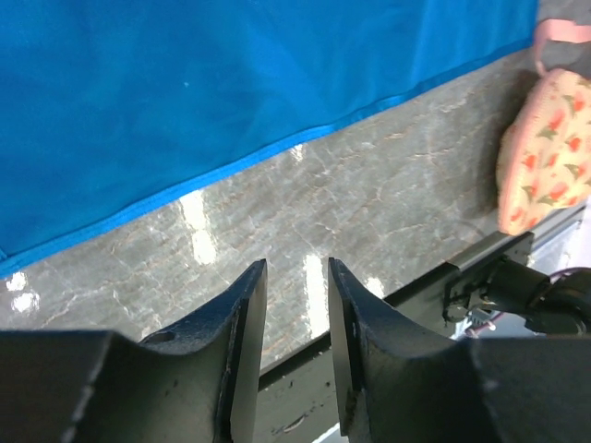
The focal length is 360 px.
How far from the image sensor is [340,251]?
309 millimetres

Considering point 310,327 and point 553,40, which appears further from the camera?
point 553,40

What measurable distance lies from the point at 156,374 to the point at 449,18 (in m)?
0.33

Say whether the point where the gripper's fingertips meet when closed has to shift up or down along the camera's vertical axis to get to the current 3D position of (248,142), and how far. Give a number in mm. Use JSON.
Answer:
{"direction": "up", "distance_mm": 69}

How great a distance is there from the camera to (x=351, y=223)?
30.5 centimetres

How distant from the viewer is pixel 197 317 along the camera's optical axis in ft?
0.29

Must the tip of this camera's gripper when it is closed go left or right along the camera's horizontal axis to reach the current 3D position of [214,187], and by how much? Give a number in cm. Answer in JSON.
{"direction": "left", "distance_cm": 5.1}

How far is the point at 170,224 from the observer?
0.21 m

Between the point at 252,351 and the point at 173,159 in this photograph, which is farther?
the point at 173,159

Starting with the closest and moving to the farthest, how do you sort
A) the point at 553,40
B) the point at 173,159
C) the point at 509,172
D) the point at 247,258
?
1. the point at 173,159
2. the point at 247,258
3. the point at 509,172
4. the point at 553,40

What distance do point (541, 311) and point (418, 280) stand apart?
0.482 ft

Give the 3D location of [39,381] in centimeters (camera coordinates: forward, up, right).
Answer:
(3.1, -1.4, -2.3)

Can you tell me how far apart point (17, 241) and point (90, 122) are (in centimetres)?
6.7

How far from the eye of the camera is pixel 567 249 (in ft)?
2.18

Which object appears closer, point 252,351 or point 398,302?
point 252,351

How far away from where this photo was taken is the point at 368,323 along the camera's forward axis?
0.277 ft

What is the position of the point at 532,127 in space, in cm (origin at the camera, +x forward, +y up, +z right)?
(33.8, 9.0, 21.9)

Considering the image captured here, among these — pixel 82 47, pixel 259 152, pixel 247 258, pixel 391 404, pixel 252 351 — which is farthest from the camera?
pixel 247 258

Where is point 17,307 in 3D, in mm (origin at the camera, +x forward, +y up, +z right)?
(183, -43, -145)

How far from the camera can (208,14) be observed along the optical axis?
186 mm

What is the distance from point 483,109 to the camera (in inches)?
14.09

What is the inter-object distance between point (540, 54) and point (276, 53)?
0.31m

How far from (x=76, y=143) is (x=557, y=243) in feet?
2.36

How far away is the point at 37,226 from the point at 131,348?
0.18 metres

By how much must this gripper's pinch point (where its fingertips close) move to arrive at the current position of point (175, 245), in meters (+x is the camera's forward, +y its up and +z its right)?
(0.072, 0.005, -0.075)

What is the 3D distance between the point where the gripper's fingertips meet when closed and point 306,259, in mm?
140

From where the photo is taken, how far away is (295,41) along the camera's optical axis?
0.719 feet
